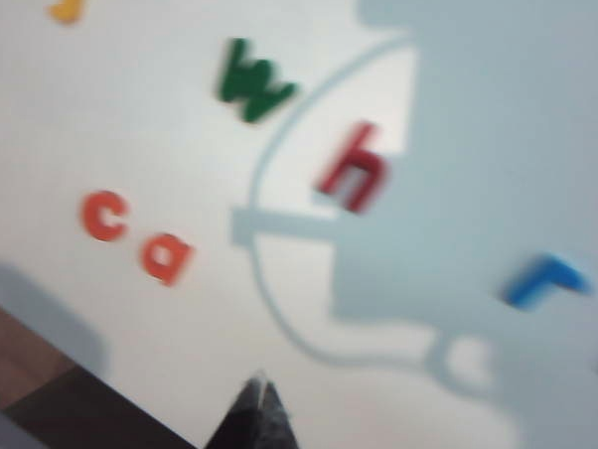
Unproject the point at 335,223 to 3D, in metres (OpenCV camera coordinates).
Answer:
(0.015, -0.001, 0.181)

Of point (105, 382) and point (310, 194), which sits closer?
point (310, 194)

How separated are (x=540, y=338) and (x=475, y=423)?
1.87 inches

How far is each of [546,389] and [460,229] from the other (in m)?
0.07

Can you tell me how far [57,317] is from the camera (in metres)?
0.25

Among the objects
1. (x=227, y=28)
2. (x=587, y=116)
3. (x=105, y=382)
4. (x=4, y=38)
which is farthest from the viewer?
(x=105, y=382)

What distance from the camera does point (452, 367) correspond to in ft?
0.61

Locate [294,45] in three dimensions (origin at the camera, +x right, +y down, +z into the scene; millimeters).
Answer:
(-2, -66, 165)

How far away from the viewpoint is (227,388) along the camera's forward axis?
0.22 meters

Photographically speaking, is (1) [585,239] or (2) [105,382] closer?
(1) [585,239]

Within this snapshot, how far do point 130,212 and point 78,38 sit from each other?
3.04 inches

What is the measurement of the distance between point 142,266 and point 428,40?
0.521ft

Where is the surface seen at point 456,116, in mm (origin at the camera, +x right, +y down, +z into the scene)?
(55, -37, 156)

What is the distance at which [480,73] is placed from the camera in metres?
0.15

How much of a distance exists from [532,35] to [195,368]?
20.0 cm

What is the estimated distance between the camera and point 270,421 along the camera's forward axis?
0.273 ft

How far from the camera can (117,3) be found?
0.18 meters

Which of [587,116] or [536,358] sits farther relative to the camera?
[536,358]

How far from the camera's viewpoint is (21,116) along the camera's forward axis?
214mm

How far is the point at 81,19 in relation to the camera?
0.19 m

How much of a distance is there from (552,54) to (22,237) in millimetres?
251

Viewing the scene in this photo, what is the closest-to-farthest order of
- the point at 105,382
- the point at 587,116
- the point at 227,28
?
the point at 587,116 < the point at 227,28 < the point at 105,382

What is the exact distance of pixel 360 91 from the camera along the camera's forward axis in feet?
0.54
